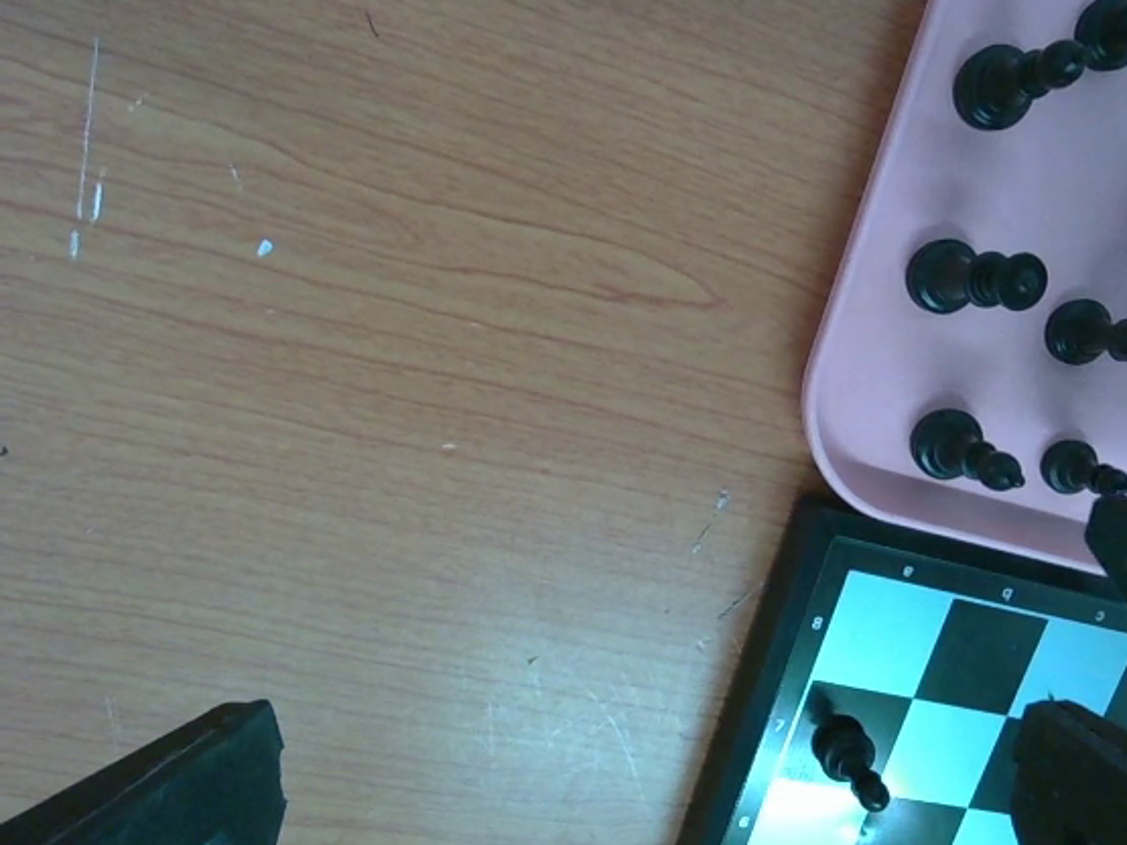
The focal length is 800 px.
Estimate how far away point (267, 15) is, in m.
0.171
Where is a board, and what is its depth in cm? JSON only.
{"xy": [926, 638], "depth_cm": 21.9}
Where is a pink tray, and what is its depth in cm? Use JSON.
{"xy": [1048, 187], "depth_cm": 20.6}
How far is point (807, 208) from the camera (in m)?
0.200
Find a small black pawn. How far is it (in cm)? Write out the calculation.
Pixel: (1000, 84)
Edges: (959, 114), (1063, 40)
Span in the image = √((1063 − 959)² + (114 − 40)²) = 128 px
True span ≈ 2.9 cm
Distance = focal length × true span ÷ span in the image = 800 × 2.9 ÷ 128 = 18.1 cm
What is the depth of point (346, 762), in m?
0.219
